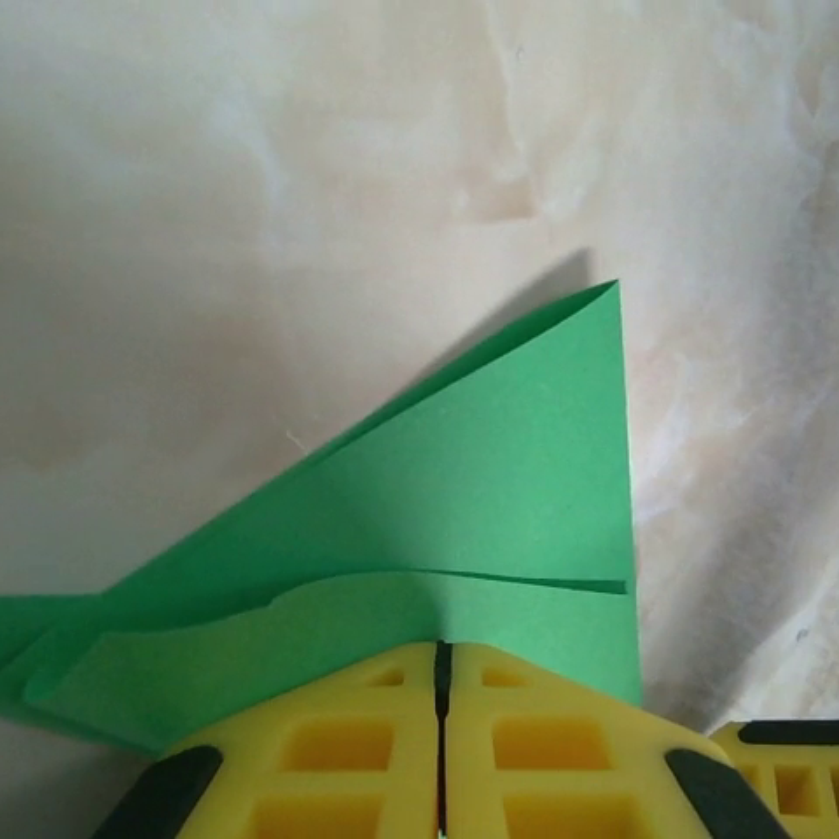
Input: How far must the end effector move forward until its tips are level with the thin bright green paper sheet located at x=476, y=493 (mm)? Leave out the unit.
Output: 8
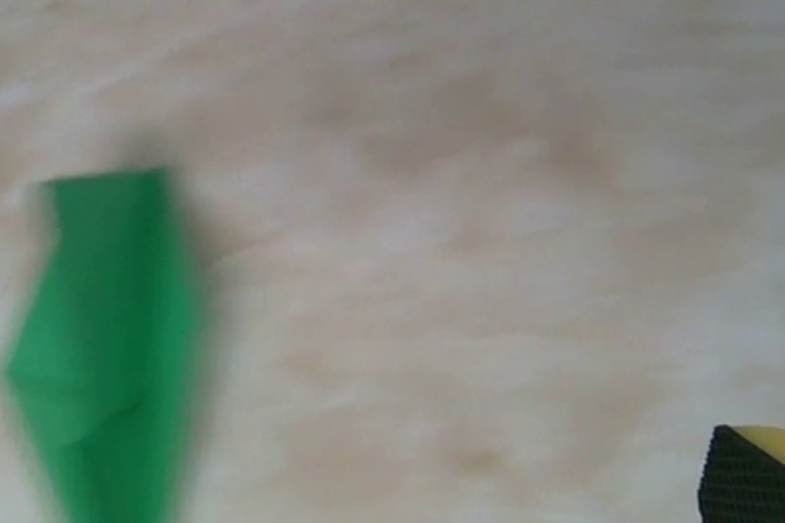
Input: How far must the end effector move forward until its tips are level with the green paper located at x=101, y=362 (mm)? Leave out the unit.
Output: 187
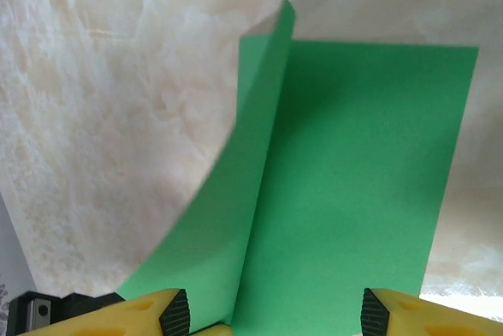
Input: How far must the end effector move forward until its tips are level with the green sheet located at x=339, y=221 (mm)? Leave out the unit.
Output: 48
